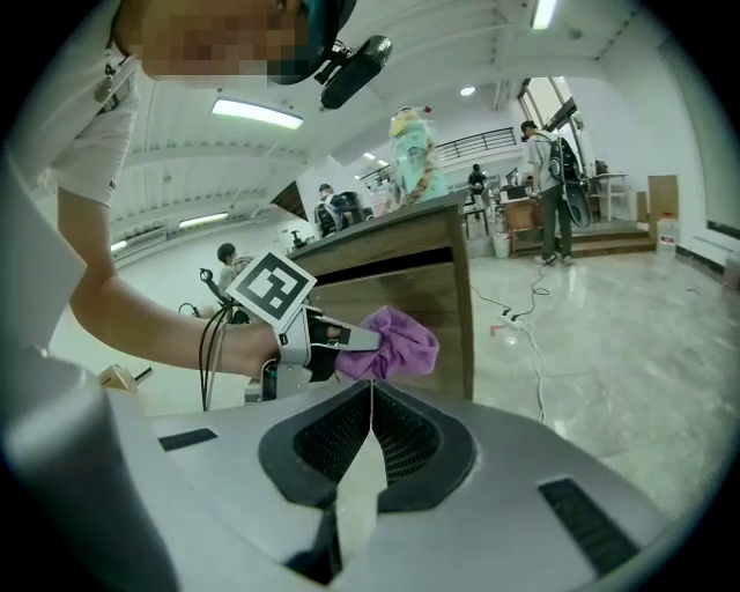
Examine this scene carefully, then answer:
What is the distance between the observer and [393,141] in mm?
270

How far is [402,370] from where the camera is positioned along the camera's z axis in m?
0.24

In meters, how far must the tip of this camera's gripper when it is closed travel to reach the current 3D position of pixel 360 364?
0.12

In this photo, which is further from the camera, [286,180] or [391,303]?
[286,180]

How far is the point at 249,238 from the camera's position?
14.988 feet

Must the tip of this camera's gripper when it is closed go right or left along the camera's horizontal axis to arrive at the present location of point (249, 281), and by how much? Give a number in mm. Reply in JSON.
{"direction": "left", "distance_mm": 106}

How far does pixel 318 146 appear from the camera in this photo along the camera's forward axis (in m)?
2.79

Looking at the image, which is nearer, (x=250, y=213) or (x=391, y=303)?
(x=391, y=303)

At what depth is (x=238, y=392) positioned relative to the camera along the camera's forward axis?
1.16 m

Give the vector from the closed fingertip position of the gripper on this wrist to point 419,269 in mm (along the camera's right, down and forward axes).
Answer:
(80, -92, 148)

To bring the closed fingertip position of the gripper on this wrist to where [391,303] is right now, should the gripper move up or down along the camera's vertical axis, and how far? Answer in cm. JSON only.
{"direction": "up", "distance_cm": 4.0}

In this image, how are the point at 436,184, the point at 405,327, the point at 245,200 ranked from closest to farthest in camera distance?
the point at 405,327 → the point at 436,184 → the point at 245,200

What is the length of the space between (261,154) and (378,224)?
3612mm

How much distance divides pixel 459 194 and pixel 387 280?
16.3 centimetres

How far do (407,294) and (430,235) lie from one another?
100mm

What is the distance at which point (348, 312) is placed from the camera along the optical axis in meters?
0.36

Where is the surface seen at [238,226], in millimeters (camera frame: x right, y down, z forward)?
(-3909, -2082, 4303)

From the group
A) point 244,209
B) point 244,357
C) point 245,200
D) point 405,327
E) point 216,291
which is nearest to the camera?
point 244,357

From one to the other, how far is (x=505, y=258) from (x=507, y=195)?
35.10 inches

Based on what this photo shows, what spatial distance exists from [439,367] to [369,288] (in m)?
0.20

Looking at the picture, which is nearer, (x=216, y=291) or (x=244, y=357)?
(x=244, y=357)

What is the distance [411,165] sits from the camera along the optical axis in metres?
0.27

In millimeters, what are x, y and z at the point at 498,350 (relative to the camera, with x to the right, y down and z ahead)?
(694, 297, 799)

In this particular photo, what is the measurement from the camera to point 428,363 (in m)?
0.23

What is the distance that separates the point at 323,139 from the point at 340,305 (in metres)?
3.87

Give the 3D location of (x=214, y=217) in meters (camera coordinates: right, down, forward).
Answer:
(-3.727, -1.870, 3.171)

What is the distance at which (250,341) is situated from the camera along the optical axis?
158 millimetres
